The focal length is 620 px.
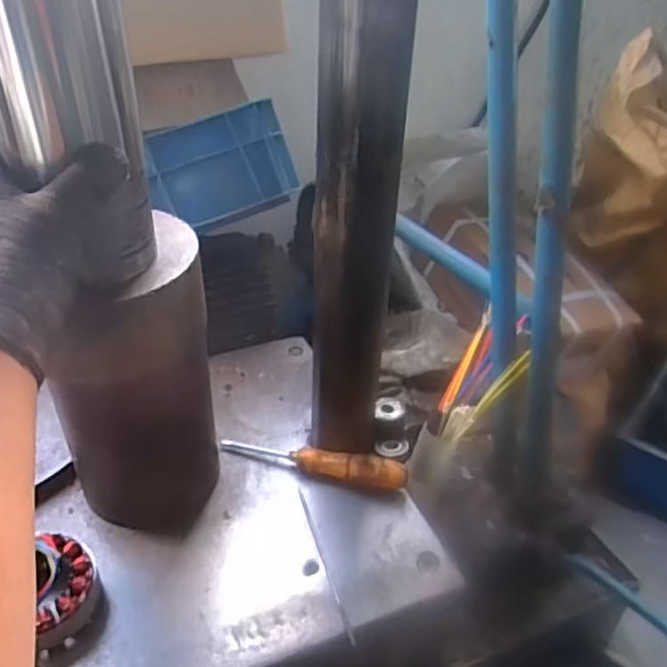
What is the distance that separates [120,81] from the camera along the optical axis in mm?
383

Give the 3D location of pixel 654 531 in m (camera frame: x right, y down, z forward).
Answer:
(0.552, 0.342, 1.076)

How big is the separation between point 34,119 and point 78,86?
0.107 feet

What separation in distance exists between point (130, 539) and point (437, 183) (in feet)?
2.77

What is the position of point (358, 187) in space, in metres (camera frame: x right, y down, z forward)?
(0.018, -0.107, 0.459)

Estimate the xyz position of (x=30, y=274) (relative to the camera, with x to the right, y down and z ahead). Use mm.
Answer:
(-166, -32, 339)

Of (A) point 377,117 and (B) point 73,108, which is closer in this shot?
(B) point 73,108

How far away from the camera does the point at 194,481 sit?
0.57 meters

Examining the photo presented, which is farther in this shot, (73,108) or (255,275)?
(255,275)

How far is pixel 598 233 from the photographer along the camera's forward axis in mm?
1147

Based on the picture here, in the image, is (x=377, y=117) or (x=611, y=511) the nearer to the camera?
(x=377, y=117)

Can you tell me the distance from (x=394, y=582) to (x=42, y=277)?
37.8cm

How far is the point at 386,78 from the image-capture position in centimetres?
42.1

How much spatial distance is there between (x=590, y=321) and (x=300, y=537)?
737mm

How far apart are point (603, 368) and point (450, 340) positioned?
377mm

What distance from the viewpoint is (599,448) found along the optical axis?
108.9 centimetres

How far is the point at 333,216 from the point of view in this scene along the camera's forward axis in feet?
1.55

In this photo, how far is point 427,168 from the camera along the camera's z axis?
1132 mm

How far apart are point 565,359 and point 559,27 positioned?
0.70 meters

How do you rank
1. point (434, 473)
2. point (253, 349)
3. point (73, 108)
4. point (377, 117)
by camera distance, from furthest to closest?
point (253, 349) → point (434, 473) → point (377, 117) → point (73, 108)

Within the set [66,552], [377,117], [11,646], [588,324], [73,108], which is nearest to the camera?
[11,646]

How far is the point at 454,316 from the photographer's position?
1.15 meters

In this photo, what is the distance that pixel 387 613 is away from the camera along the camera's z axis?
0.51 meters
